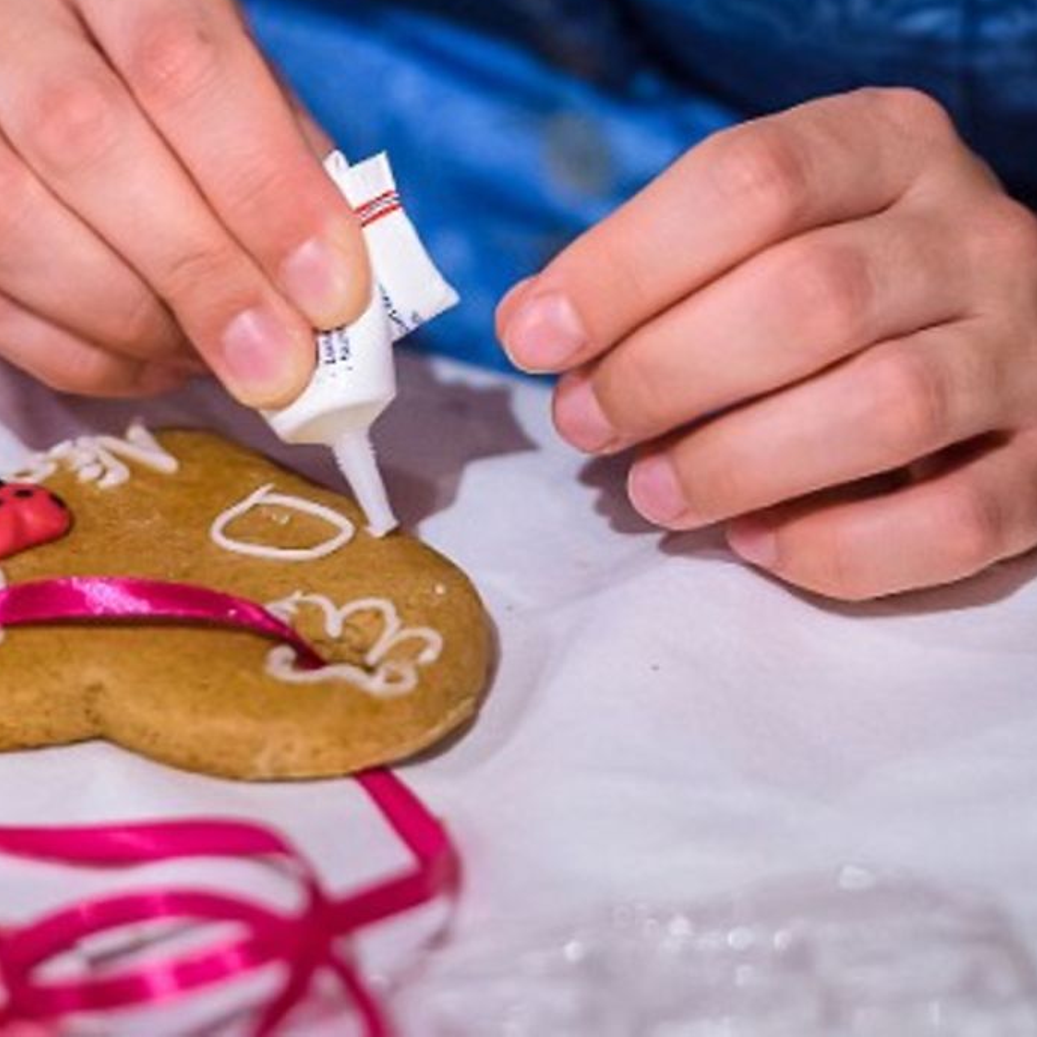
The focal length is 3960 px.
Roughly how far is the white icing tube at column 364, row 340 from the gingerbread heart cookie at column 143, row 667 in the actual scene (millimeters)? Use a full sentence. The 3D distance between the white icing tube at column 364, row 340 and the gingerbread heart cookie at column 143, row 667 comes to 67 mm.
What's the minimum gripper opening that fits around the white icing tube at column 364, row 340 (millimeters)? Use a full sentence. Edge to edge, the white icing tube at column 364, row 340 spans 24 mm.
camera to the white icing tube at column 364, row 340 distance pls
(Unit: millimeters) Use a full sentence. Relative to the camera, the white icing tube at column 364, row 340 sits at a depth of 668 mm.
